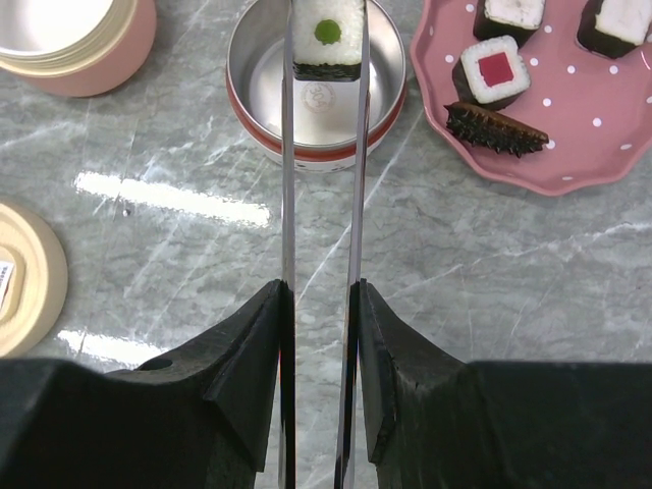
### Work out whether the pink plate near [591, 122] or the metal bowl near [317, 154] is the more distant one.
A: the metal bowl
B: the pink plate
B

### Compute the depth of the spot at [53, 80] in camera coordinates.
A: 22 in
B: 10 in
B

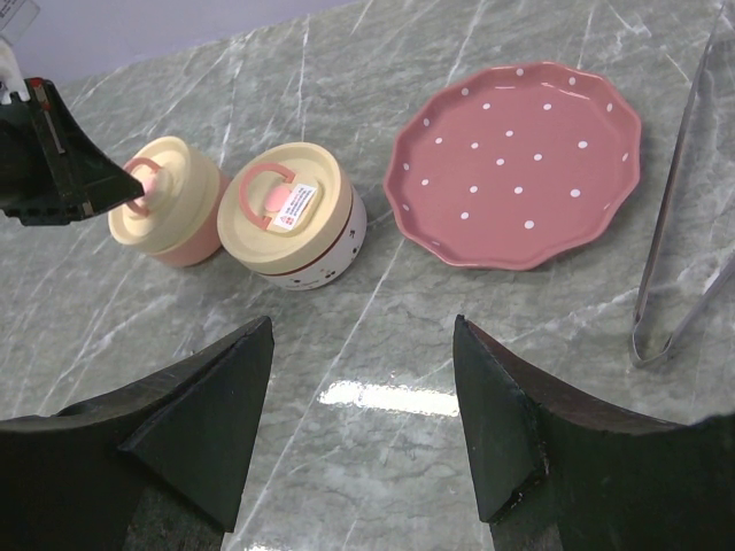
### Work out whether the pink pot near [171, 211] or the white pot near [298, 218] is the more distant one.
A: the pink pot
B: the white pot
A

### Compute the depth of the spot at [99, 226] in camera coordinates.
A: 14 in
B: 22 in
B

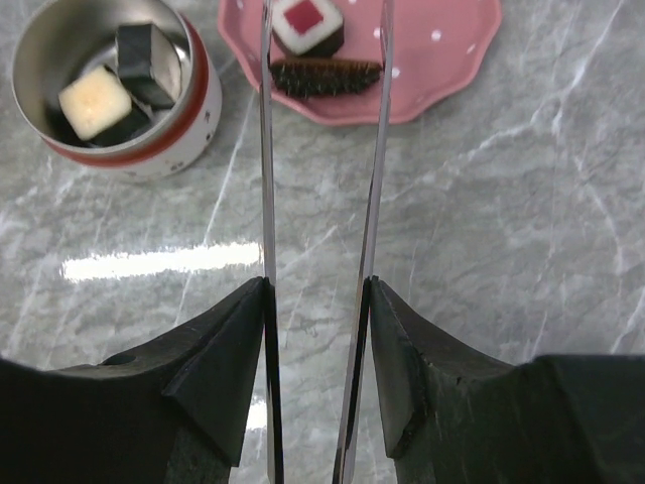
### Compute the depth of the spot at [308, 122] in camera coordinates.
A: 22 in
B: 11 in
B

